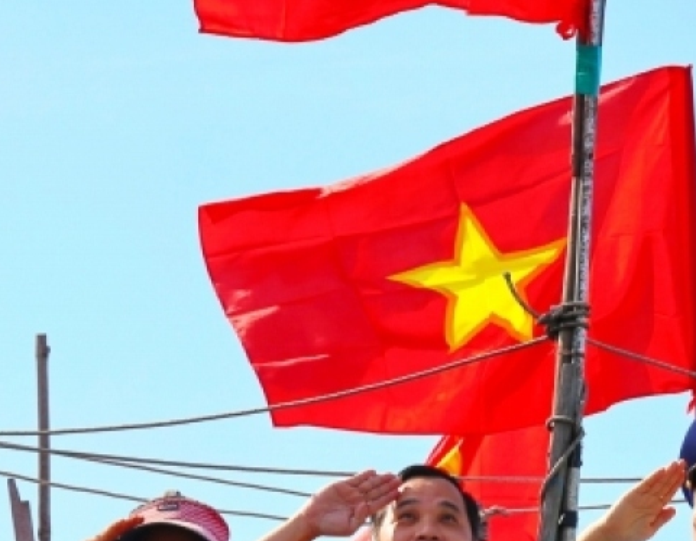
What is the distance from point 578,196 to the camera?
17.1m

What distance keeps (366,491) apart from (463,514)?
1.49 feet

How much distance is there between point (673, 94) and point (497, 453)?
5.72 ft

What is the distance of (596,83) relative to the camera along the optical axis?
1800 cm

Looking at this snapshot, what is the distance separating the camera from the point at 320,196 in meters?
21.2

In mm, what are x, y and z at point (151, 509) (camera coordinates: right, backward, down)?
(-595, -15944, 724)

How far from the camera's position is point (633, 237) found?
69.4 ft

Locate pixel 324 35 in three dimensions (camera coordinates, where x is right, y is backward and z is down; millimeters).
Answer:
(-86, -19586, -874)

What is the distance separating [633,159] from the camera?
71.2ft

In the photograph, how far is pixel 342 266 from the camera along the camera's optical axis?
69.0 ft

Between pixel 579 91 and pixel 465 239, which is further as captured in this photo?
pixel 465 239

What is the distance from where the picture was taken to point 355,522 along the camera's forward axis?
1546 centimetres

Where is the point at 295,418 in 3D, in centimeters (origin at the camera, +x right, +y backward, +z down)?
(-20, -2030, 57)

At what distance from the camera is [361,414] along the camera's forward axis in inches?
799

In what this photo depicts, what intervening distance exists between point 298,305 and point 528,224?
1072 millimetres

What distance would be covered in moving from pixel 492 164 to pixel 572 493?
543 centimetres

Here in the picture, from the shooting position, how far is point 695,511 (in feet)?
50.9

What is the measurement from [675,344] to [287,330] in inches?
60.6

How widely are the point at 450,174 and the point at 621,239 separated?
0.79 meters

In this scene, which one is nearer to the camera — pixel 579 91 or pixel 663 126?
pixel 579 91
